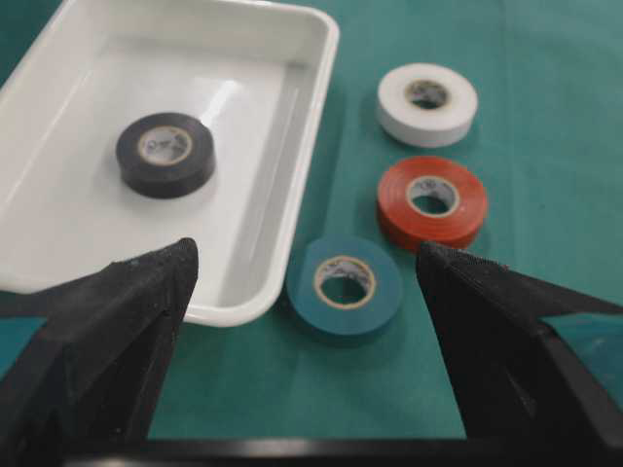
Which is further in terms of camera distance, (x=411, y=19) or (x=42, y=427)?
(x=411, y=19)

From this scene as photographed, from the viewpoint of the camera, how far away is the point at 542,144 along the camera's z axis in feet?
1.55

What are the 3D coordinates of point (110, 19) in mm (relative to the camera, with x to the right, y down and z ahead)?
(-161, -176, 519)

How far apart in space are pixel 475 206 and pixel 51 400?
0.36m

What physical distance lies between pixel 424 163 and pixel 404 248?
65 mm

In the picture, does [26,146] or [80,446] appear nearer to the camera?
[80,446]

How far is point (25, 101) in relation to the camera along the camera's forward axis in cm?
44.0

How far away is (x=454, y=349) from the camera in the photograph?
0.14m

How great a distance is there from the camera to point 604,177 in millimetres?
454

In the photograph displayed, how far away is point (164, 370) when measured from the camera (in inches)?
5.55

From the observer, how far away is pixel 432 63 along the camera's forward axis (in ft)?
1.72

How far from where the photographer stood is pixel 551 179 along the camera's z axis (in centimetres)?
45.0

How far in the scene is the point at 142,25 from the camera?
1.698ft

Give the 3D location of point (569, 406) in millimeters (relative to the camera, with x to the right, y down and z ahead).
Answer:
(40, 26, 92)

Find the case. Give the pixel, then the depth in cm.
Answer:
(311, 88), 45.2 cm

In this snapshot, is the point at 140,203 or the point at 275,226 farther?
the point at 140,203

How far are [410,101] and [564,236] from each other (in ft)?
0.50

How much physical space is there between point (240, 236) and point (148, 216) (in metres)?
0.06
